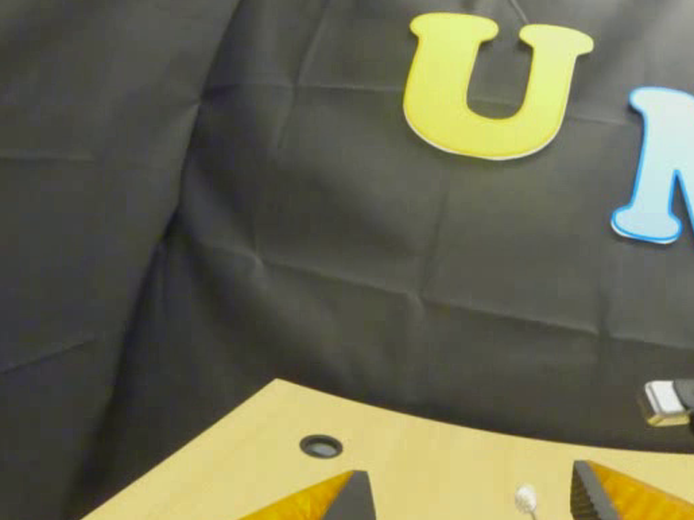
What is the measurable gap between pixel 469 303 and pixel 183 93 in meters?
0.877

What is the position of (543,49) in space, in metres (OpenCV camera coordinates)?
(0.349, -0.480, 0.687)

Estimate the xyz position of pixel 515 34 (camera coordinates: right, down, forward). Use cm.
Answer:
(29.9, -52.5, 71.2)

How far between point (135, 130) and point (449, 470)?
0.986 metres

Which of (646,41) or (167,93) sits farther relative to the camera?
(167,93)

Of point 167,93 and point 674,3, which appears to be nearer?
point 674,3

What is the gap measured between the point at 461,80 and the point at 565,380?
0.688m

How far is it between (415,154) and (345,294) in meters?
0.337

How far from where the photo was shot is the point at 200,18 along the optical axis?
899mm

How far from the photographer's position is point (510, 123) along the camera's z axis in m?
0.723

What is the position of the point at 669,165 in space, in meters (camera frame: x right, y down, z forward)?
(0.559, -0.208, 0.597)

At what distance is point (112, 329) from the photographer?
3.039 feet

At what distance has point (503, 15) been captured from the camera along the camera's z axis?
71.8 cm

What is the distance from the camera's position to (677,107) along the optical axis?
581mm

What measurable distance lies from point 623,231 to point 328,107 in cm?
65.2

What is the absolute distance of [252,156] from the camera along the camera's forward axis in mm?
944

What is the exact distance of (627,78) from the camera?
24.60 inches

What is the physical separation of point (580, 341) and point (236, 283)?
2.419ft

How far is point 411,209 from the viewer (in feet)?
2.614

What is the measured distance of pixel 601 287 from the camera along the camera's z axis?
658 mm

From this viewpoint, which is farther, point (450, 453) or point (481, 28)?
point (481, 28)
